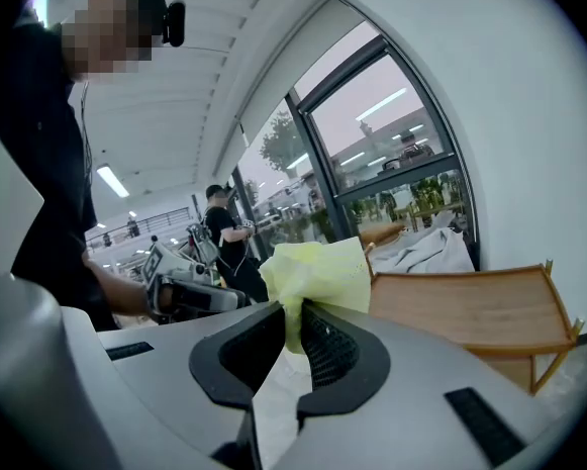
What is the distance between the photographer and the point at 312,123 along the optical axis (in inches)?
42.82

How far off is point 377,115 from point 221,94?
1.816 metres

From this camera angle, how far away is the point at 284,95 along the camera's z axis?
1067 millimetres

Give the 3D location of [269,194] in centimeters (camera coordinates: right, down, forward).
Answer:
(-32.7, -54.7, 200.6)

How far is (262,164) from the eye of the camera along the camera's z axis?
1.843 m

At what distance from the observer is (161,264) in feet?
0.606

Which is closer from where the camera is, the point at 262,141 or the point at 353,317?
the point at 353,317

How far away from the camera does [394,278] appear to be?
0.558 m

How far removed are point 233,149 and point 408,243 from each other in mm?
2517

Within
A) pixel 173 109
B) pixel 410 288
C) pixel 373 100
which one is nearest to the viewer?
pixel 410 288

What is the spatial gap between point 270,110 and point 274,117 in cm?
10.0

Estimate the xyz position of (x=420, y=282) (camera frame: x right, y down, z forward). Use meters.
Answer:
(0.465, 0.178, 0.455)

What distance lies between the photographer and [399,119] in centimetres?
66.1

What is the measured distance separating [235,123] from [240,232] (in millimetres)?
1619

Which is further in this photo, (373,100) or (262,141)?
(262,141)

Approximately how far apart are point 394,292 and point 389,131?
2.986ft

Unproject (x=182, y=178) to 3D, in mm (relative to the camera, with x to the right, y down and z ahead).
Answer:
(-2701, -1354, 3083)

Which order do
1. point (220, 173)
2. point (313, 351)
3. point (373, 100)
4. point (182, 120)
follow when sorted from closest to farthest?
point (313, 351) < point (373, 100) < point (182, 120) < point (220, 173)

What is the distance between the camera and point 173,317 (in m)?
0.177

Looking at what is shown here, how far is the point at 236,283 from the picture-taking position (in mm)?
1389

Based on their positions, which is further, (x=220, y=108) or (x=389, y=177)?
(x=220, y=108)

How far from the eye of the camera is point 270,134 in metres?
1.511

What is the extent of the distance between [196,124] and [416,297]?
10.058ft
